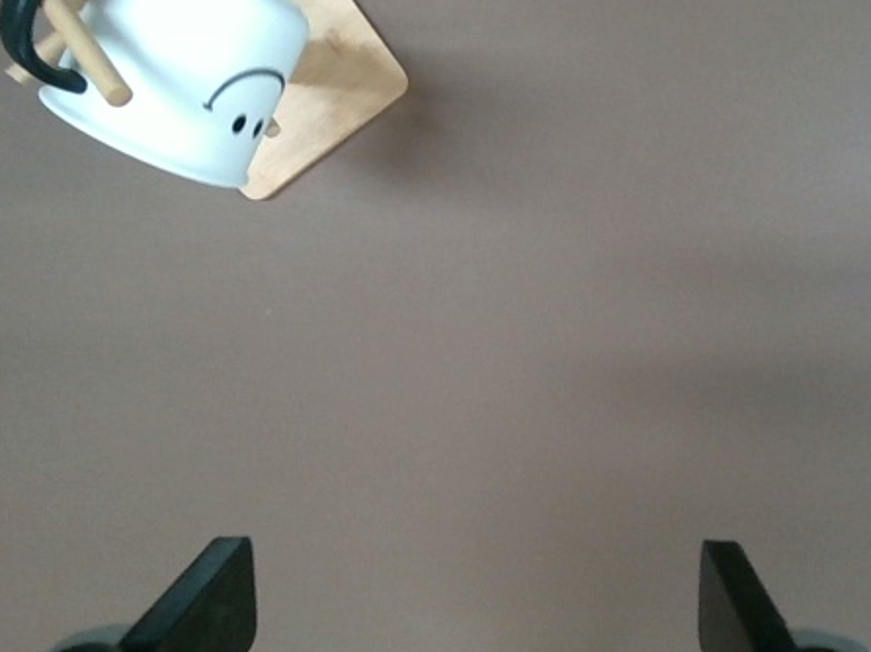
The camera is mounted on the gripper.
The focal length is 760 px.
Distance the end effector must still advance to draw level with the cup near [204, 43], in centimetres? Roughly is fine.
About 15cm, forward only.
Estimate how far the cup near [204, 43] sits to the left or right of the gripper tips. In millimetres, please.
119mm left, approximately.
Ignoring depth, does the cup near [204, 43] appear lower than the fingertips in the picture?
No.
